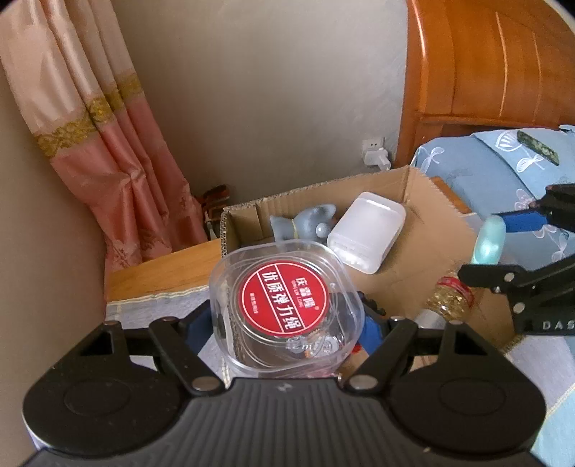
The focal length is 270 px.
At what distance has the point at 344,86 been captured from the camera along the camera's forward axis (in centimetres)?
70.8

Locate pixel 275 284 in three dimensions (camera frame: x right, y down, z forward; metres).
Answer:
(-0.004, 0.020, 0.129)

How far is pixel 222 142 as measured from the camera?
30.78 inches

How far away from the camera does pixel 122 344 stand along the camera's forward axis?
7.0 cm

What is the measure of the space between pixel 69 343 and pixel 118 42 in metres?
0.606

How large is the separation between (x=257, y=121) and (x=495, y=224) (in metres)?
0.734

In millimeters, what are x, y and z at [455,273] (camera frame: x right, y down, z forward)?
(167, 31, 223)

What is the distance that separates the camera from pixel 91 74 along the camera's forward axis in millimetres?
287

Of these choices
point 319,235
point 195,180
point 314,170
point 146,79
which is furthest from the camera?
point 314,170

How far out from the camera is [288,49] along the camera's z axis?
23.60 inches

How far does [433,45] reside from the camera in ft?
1.524

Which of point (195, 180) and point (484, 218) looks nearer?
point (484, 218)

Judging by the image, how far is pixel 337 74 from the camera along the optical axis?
2.215 ft

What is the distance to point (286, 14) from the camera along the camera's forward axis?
0.518 m

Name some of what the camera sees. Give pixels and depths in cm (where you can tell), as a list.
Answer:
- socket (372, 144): 88.2 cm
- clear plastic case (284, 305)

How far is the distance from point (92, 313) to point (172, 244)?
26.5cm

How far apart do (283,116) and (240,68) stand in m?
0.205

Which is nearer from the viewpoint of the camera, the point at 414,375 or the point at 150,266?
the point at 414,375
